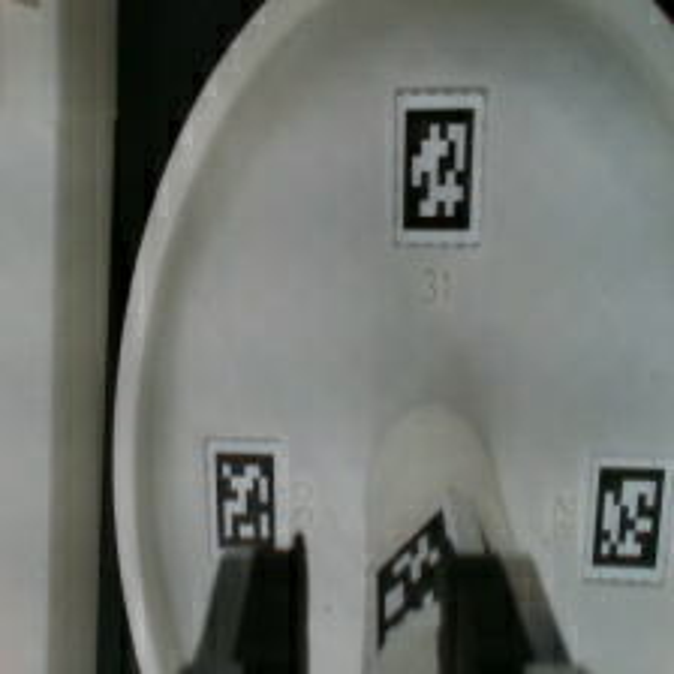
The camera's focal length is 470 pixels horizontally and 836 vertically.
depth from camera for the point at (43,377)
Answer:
Approx. 5.4 in.
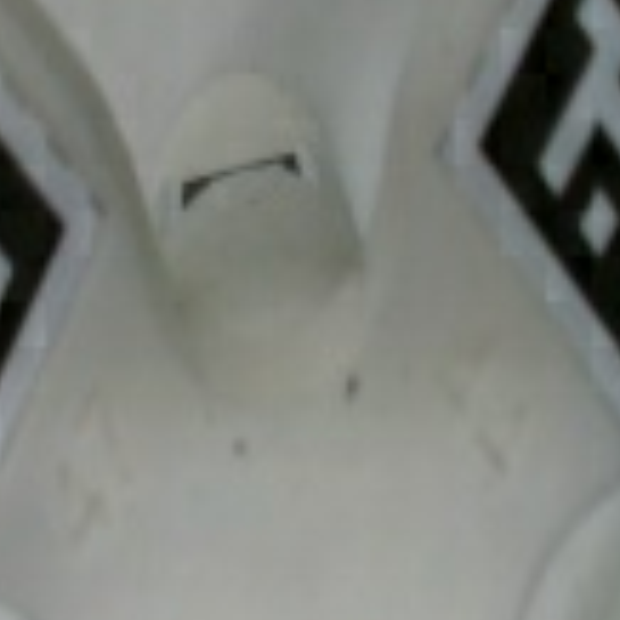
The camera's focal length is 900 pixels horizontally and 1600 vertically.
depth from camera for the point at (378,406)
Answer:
Approx. 2.9 in.
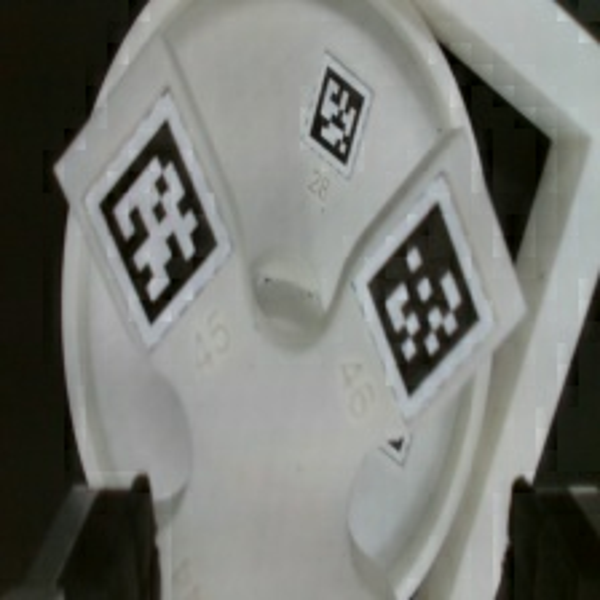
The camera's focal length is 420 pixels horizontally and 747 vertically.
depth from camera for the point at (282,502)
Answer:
Approx. 4.2 in.
